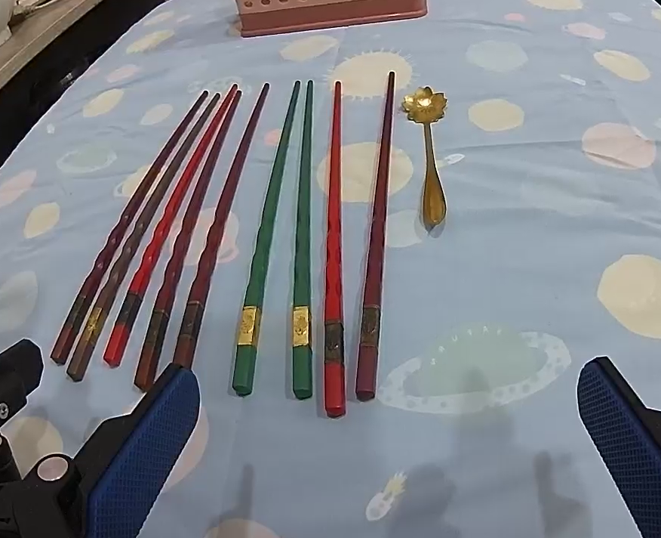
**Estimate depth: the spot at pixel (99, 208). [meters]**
Roughly 0.287 meters.

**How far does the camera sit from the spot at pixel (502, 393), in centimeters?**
Roughly 16.5 centimeters from the viewpoint.

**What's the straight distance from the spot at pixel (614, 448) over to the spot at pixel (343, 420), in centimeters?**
10.5 centimeters

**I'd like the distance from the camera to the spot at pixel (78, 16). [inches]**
About 19.1 inches from the camera.

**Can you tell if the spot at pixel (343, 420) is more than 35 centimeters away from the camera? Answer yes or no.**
no

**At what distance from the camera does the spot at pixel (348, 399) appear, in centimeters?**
Around 17.7 centimeters.

